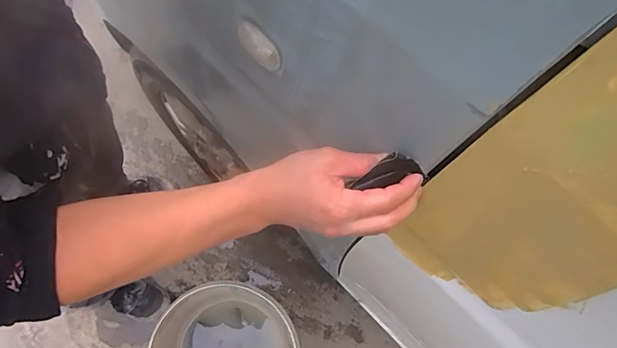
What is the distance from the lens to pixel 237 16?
441mm

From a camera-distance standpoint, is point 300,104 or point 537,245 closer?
point 537,245

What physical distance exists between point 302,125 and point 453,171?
178 millimetres

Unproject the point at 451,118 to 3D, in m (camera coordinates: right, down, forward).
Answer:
(0.102, -0.039, 0.322)

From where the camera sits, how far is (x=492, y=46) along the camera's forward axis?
28.0 centimetres

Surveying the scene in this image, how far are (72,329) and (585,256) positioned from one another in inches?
48.56

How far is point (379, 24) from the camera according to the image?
0.325m

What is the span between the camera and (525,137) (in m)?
0.290

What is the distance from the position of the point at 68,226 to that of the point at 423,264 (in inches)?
13.45

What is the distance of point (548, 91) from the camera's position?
10.53 inches

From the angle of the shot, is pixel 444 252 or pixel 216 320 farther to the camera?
pixel 216 320

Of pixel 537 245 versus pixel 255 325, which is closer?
pixel 537 245

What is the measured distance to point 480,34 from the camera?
0.282 m

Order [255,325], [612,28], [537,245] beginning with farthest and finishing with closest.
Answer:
1. [255,325]
2. [537,245]
3. [612,28]

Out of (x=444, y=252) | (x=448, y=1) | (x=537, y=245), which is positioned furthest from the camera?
(x=444, y=252)

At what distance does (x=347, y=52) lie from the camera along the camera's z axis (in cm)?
36.2

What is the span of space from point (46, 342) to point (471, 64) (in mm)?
1281

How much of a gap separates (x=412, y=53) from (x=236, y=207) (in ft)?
0.587

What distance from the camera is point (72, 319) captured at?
3.752ft

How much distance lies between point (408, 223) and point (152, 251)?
0.244 metres

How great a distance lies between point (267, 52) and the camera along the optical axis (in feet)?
1.434

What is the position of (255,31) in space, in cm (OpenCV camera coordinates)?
(-5.2, -13.8, 43.2)

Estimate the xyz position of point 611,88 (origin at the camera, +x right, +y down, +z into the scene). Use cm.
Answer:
(16.0, -4.5, 24.5)
